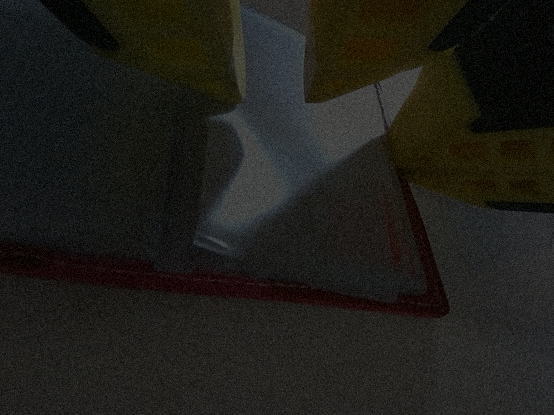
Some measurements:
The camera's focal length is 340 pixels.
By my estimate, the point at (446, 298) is 10.4 centimeters from the camera.
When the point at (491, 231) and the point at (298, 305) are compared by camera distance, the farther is the point at (491, 231).
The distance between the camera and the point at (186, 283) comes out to 6.8 centimeters.
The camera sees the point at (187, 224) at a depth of 7.0 centimeters.
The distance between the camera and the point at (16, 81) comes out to 6.9 centimeters.
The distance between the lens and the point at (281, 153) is 9.4 centimeters.
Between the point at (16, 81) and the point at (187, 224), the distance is 4.6 centimeters.
